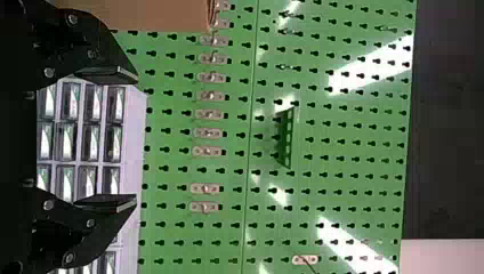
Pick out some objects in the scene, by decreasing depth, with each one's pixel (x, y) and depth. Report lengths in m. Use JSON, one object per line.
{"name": "small metal pegboard hook", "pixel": [384, 27], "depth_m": 0.805}
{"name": "small metal pegboard hook", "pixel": [285, 31], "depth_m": 0.765}
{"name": "green perforated pegboard", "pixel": [281, 147], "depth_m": 0.747}

